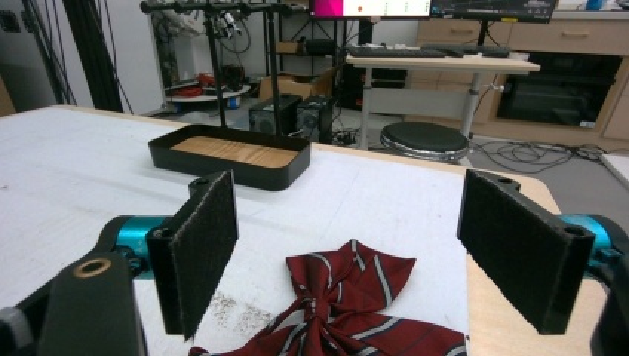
**If you stretched a string from the spot at pixel (61, 52) straight to the spot at pixel (377, 157), how long would it be? Use m. Format: JSON**
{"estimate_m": 1.81}

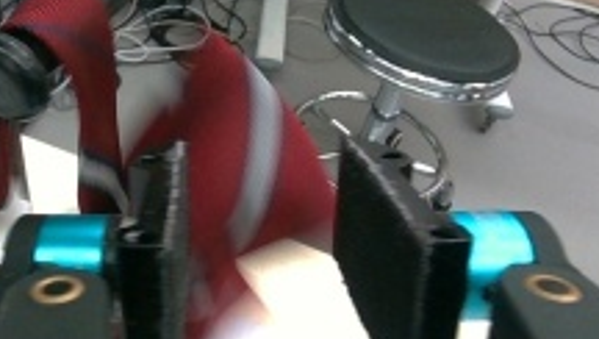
**If you stretched a string from the spot at pixel (278, 312) straight to the spot at pixel (506, 195), how long would it be? Use m. Format: JSON**
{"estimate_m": 1.29}

